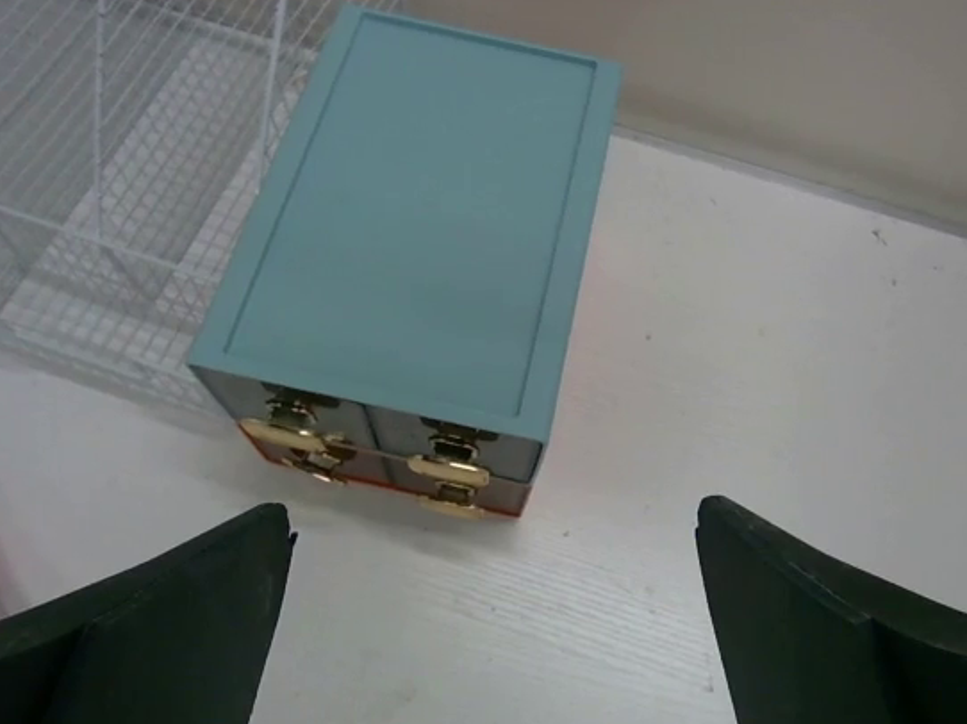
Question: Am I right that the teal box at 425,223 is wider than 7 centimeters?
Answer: Yep

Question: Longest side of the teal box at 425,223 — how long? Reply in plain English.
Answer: In real life, the teal box at 425,223 is about 26.3 centimeters long.

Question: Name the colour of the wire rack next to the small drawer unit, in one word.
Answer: White

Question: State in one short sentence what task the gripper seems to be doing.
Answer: The open gripper seems to be approaching a small set of drawers, perhaps to open one.

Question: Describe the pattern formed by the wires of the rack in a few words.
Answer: A criss-cross grid

